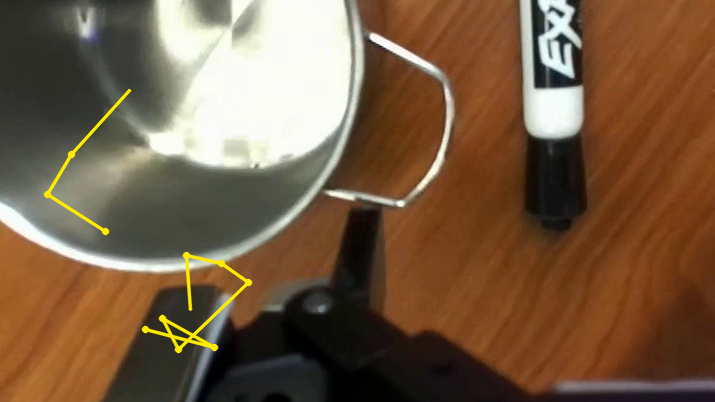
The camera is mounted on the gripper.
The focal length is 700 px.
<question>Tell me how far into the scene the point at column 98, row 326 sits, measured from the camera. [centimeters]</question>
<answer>24.6</answer>
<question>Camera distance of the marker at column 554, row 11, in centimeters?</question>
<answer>18.3</answer>
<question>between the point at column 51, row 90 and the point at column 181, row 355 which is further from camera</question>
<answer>point at column 51, row 90</answer>
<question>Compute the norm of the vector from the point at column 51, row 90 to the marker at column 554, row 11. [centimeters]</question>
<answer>14.0</answer>
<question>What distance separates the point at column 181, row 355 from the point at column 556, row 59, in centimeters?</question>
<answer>12.8</answer>
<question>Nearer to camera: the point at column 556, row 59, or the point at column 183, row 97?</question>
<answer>point at column 556, row 59</answer>
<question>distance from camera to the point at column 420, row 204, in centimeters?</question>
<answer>21.7</answer>
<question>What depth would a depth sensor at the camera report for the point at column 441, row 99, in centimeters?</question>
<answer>20.9</answer>
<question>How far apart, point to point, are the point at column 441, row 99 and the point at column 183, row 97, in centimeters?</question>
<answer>8.0</answer>
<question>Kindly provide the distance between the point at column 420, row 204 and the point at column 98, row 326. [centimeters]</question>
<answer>11.3</answer>
